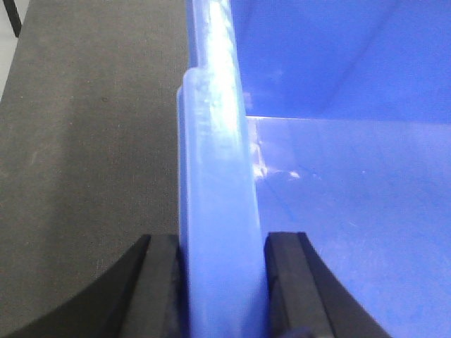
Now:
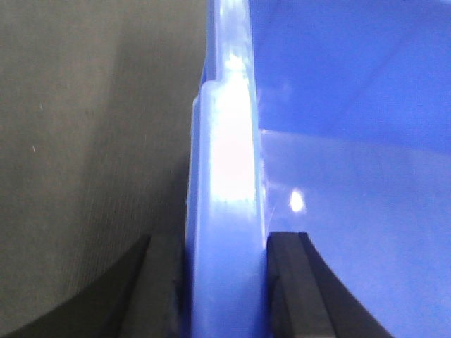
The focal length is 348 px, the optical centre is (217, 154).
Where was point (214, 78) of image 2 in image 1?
moved
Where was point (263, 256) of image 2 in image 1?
moved
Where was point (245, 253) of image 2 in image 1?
moved
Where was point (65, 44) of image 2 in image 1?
[100, 55]
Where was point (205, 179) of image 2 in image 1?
moved
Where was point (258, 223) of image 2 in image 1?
moved
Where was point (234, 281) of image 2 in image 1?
moved
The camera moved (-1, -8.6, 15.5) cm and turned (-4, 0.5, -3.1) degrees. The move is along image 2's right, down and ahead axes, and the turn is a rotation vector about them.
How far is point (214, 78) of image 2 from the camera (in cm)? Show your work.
Same point in image 1: it moved, so can't triangulate
Depth ≈ 13.4 cm
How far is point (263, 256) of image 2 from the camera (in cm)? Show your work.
Same point in image 1: it moved, so can't triangulate
Depth ≈ 9.7 cm
